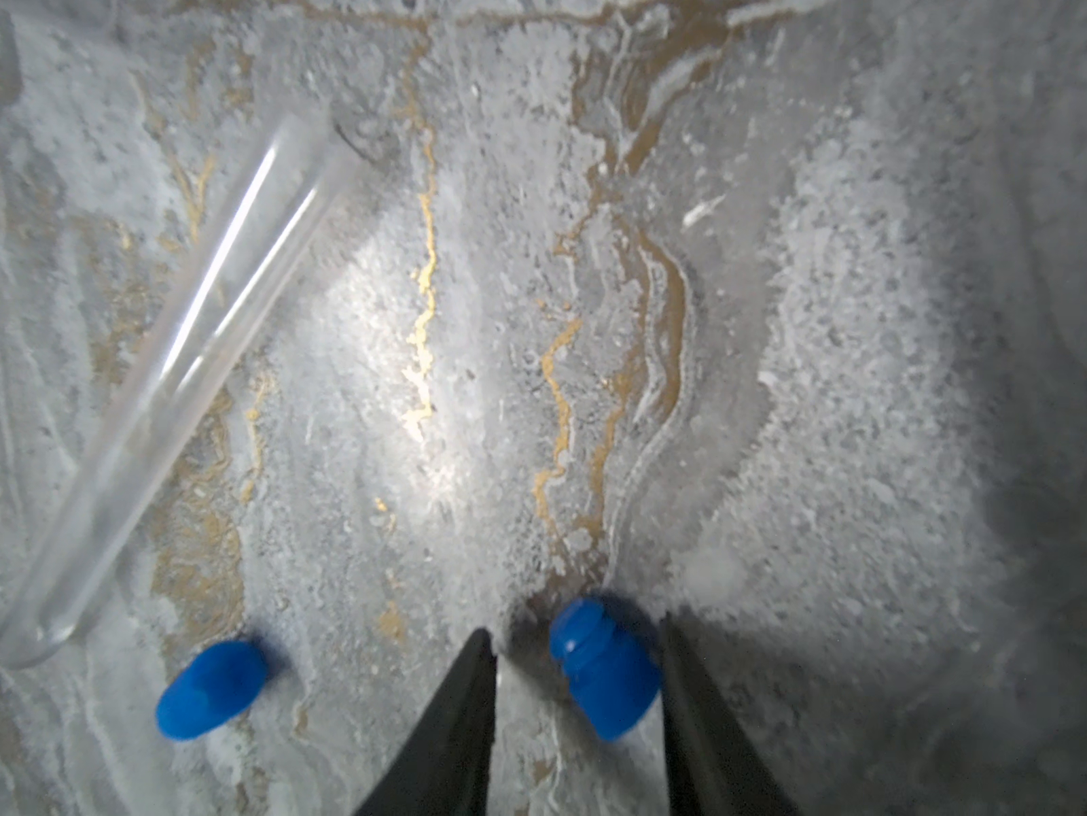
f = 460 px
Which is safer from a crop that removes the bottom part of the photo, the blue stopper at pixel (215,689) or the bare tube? The bare tube
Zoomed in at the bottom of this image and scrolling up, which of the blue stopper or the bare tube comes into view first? The blue stopper
